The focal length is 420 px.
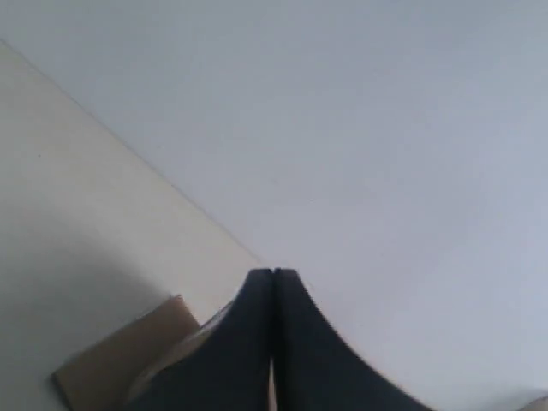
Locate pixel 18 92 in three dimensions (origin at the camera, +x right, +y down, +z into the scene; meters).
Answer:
(-0.333, -0.124, 0.558)

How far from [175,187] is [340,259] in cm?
31.3

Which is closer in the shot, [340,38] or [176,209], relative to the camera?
[340,38]

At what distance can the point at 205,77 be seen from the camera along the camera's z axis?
62.2 cm

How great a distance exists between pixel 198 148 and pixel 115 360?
0.373 metres

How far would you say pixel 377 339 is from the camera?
0.819 metres

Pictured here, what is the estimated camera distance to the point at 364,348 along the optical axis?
2.719ft

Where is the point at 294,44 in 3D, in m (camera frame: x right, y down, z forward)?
(0.030, -0.200, 0.598)

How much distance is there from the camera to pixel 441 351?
0.828 meters

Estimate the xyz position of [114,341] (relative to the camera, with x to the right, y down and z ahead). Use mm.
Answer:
(-140, 136, 375)

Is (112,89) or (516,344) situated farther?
(516,344)

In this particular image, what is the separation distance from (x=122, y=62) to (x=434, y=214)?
0.545 metres

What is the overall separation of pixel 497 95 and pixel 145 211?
1.739 ft

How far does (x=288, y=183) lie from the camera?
69.1cm

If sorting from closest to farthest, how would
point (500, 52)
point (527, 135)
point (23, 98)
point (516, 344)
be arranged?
point (23, 98), point (500, 52), point (527, 135), point (516, 344)

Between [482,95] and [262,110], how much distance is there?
32.3 centimetres

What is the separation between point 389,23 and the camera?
1.909ft

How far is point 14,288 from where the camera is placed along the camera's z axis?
1.122 ft

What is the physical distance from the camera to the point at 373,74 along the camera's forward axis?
0.611 metres

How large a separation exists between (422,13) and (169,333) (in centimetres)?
51.3

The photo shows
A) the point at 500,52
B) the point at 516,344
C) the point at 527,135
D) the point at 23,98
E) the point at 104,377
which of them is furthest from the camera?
the point at 516,344

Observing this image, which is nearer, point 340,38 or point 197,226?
point 340,38

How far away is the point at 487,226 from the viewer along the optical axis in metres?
0.712
